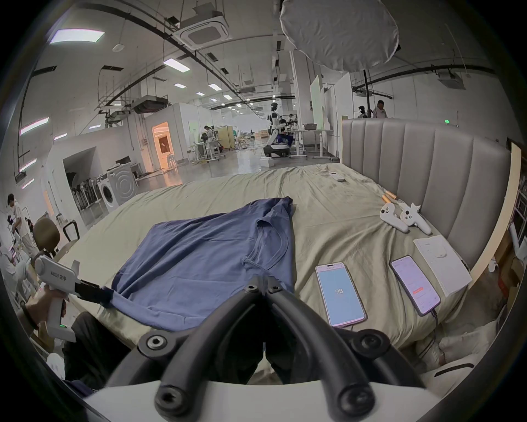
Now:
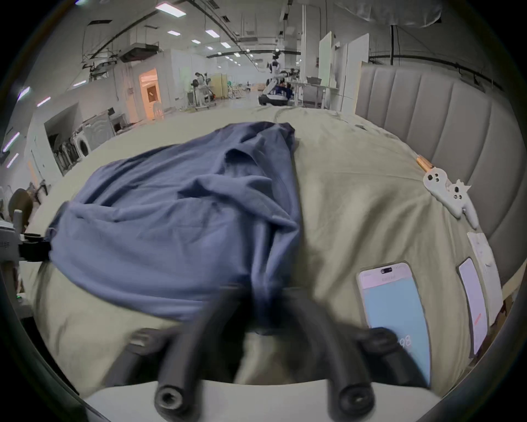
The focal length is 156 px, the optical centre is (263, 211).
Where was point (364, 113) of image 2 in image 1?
[348, 161]
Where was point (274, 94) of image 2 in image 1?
[277, 143]
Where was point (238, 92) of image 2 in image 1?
[243, 142]
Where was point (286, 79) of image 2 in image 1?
[286, 128]
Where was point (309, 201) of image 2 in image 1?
[298, 242]
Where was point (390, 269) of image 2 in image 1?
[332, 264]
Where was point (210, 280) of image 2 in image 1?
[263, 271]
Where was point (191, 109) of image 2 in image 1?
[203, 162]
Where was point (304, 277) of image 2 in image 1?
[295, 269]
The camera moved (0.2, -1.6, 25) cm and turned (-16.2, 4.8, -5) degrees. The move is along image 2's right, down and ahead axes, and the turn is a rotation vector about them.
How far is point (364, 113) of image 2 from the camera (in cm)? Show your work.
In image 1: (348, 161)
Lens distortion: too large to triangulate
Depth by eye ~ 63.7 cm
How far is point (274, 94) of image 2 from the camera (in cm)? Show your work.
In image 1: (277, 143)
Lens distortion: too large to triangulate
Depth by eye ~ 318.8 cm
